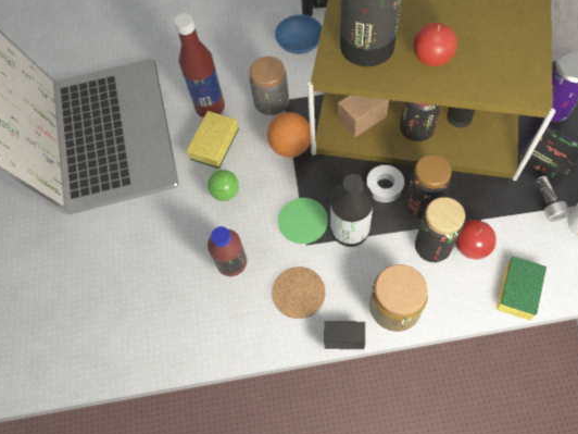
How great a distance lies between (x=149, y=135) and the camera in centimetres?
113.0

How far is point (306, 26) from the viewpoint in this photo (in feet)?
4.021

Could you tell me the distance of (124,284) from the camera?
1012 mm

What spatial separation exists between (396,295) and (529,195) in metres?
0.348

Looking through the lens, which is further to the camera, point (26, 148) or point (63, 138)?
point (63, 138)

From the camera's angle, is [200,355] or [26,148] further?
[26,148]

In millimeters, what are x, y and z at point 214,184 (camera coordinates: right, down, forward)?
(-130, -57, 1026)

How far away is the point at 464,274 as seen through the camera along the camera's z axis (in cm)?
97.9

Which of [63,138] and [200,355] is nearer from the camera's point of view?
[200,355]

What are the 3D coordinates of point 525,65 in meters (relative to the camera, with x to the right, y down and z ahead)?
(0.368, -0.235, 0.908)

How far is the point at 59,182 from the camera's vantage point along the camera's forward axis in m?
1.078

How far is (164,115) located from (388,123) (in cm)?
43.3

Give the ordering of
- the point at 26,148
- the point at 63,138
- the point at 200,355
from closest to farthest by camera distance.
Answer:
the point at 200,355 → the point at 26,148 → the point at 63,138

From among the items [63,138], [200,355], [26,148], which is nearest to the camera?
[200,355]

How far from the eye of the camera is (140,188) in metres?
1.079

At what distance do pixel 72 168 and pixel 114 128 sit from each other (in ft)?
0.361

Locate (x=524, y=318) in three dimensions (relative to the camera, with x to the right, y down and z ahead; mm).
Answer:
(376, 162, 934)

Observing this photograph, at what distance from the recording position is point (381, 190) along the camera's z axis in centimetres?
103.6

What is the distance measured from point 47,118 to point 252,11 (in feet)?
1.583

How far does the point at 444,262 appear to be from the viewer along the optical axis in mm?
990

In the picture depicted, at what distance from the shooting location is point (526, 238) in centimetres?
99.9

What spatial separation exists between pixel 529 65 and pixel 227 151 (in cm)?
54.4

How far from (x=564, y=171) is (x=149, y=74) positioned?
2.668 ft
